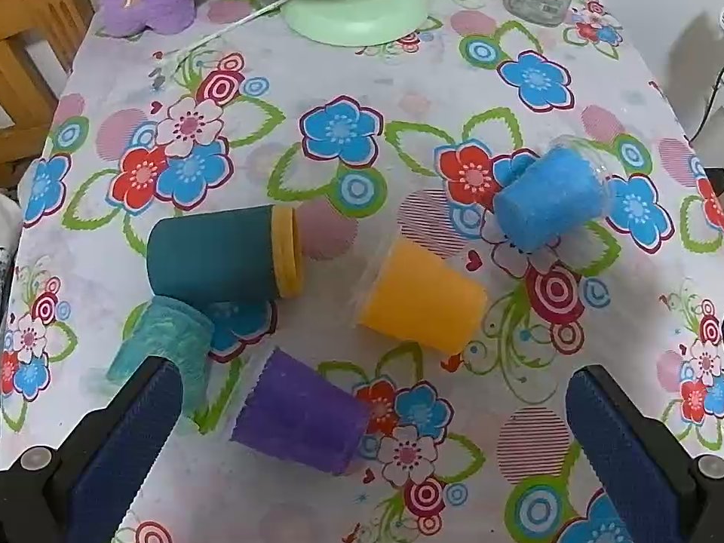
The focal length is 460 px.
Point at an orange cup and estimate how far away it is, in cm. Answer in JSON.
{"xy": [420, 299], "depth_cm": 28.4}
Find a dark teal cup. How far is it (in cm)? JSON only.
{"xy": [220, 257], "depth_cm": 30.0}
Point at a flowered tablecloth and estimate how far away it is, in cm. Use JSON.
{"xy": [631, 95], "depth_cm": 46.1}
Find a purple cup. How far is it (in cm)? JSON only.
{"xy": [301, 415], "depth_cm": 24.8}
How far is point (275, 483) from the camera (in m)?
0.279
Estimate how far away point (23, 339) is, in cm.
31.1
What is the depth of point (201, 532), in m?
0.258
